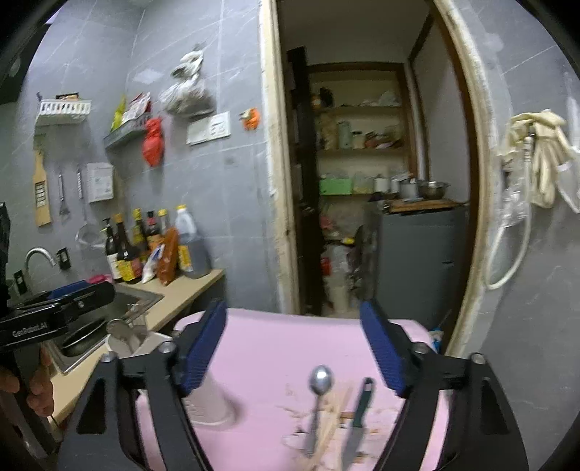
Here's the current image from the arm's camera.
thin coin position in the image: not visible
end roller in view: no
